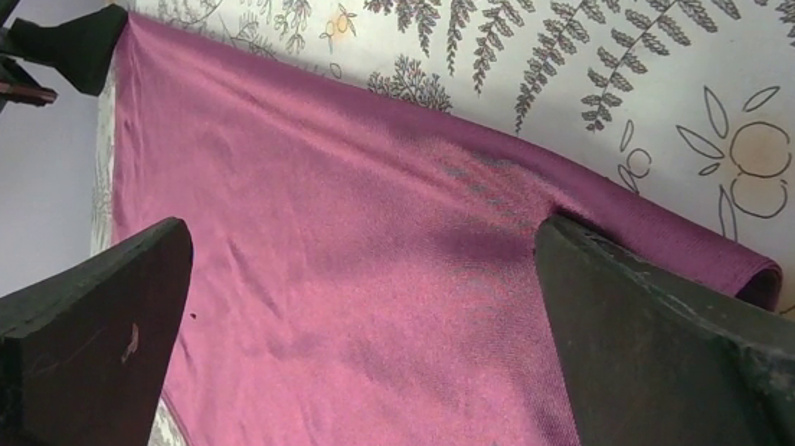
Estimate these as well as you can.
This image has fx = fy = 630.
Are my finger tips less than 8 inches off from the thin cloth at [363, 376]?
[a] No
[b] Yes
Answer: [b]
